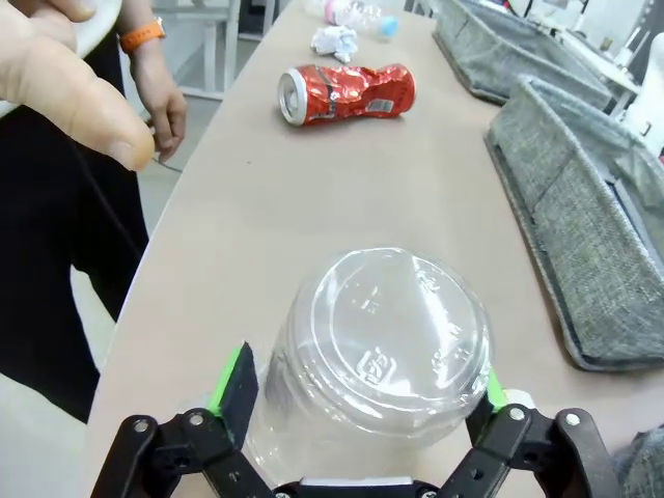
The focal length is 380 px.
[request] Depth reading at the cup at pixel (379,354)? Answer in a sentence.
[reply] From the viewpoint of this photo, the cup at pixel (379,354) is 10.7 cm away.
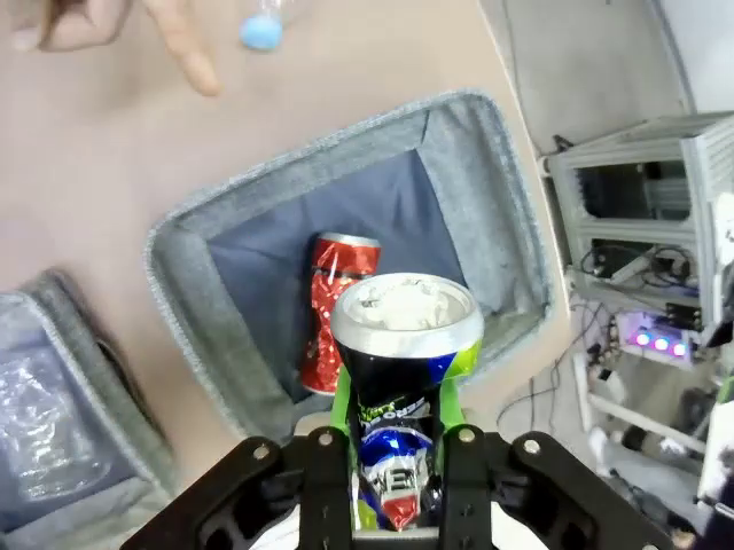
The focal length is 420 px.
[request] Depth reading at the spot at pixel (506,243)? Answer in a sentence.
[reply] From the viewpoint of this photo, the spot at pixel (506,243) is 38.3 cm away.
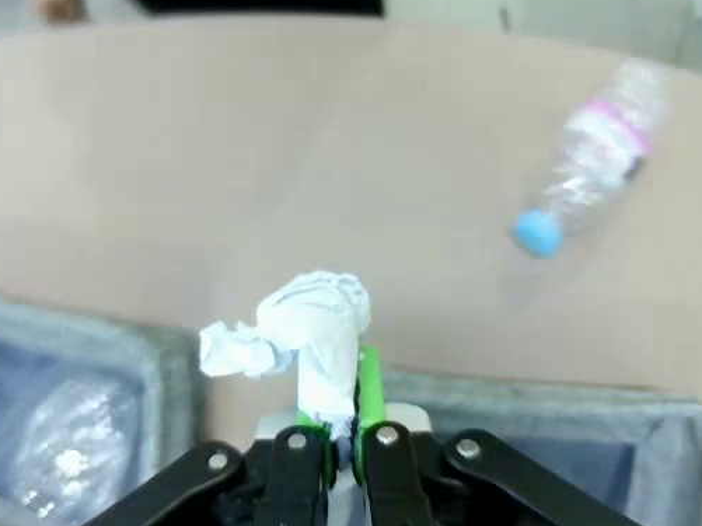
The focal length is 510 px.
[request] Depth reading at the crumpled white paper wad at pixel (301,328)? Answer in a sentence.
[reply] From the viewpoint of this photo, the crumpled white paper wad at pixel (301,328) is 12.5 cm away.
